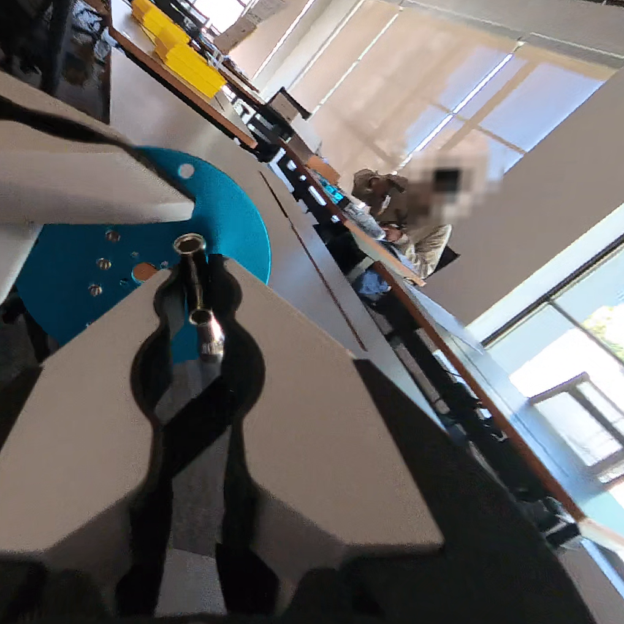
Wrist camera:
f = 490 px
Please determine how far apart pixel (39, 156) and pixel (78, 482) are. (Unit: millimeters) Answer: 75 mm.
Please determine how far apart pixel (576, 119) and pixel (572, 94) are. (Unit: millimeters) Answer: 410 mm.
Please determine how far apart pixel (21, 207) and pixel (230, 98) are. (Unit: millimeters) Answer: 5028 mm.
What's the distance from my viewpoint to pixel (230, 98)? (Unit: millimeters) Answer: 4641 mm.
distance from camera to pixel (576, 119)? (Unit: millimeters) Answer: 4462 mm.
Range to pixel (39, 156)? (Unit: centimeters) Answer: 10.0 cm.
